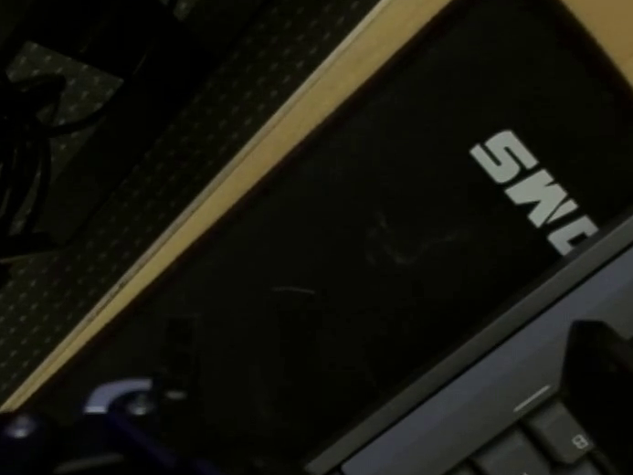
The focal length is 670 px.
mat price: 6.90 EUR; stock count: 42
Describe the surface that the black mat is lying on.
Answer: The mat is lying on a light wood-coloured tabletop.
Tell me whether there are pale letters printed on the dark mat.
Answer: Yes, there are pale letters on the dark mat.
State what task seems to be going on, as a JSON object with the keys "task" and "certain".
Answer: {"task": "possibly reaching towards or pressing keys on a keyboard", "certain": false}
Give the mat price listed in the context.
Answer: 6.90 EUR
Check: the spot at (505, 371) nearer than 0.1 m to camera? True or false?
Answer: False.
